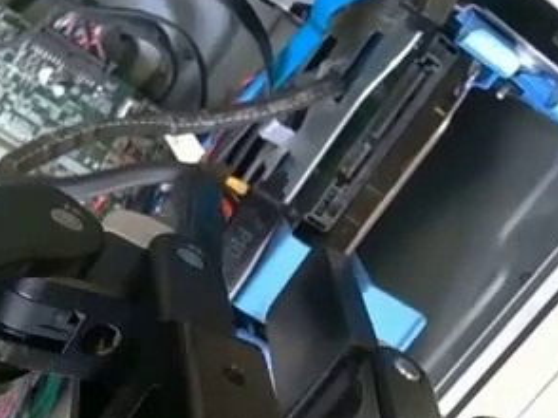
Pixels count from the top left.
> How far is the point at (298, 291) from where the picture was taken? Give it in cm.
15.4 cm
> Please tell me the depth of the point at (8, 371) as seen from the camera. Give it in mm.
103 mm
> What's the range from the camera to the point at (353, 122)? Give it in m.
0.211 m
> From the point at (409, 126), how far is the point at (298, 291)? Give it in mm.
74 mm
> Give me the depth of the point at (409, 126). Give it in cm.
20.9 cm
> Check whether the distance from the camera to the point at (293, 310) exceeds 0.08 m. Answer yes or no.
yes
